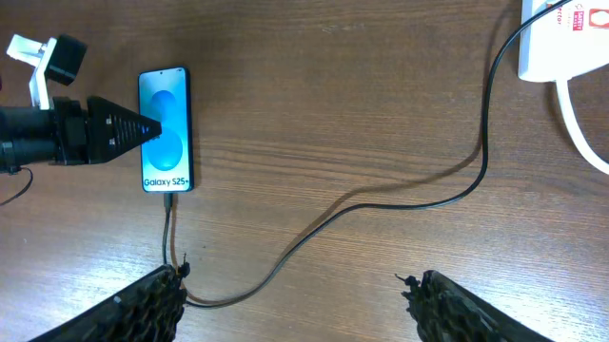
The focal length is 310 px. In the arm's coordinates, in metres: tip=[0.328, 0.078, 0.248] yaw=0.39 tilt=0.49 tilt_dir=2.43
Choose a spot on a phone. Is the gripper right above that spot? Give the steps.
Phone: pixel (167, 175)
Spot straight below the gripper: (357, 203)
Error right in the picture ≈ -0.242 m
Error up in the picture ≈ 0.030 m
Picture right, in the arm's axes = (cos(yaw), sin(yaw)) = (cos(0.39), sin(0.39)) = (0.925, 0.380)
Picture up, in the arm's axes = (-sin(yaw), cos(yaw)) = (-0.380, 0.925)
Move = error right × picture right + error up × picture up = -0.242 × (0.925, 0.380) + 0.030 × (-0.380, 0.925) = (-0.235, -0.064) m
Goal = tip + move = (0.328, 0.078) + (-0.235, -0.064) = (0.093, 0.014) m
Length of the move = √((-0.235)² + (-0.064)²) = 0.244 m
Lined up (within 0.02 m)? 0.244 ≥ 0.02, so no
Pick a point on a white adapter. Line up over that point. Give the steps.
White adapter: pixel (565, 39)
Spot straight below the gripper: (357, 203)
Error right in the picture ≈ 0.186 m
Error up in the picture ≈ 0.156 m
Picture right, in the arm's axes = (cos(yaw), sin(yaw)) = (cos(0.39), sin(0.39)) = (0.925, 0.380)
Picture up, in the arm's axes = (-sin(yaw), cos(yaw)) = (-0.380, 0.925)
Move = error right × picture right + error up × picture up = 0.186 × (0.925, 0.380) + 0.156 × (-0.380, 0.925) = (0.113, 0.215) m
Goal = tip + move = (0.328, 0.078) + (0.113, 0.215) = (0.441, 0.293) m
Length of the move = √(0.113² + 0.215²) = 0.243 m
Lined up before the move (within 0.02 m)? 0.243 ≥ 0.02, so no
